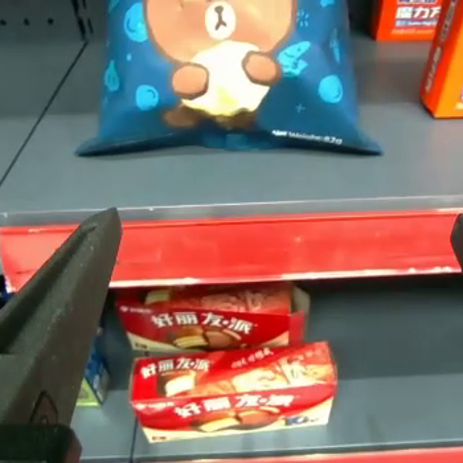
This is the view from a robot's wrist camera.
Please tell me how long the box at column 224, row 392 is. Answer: approx. 9.3in
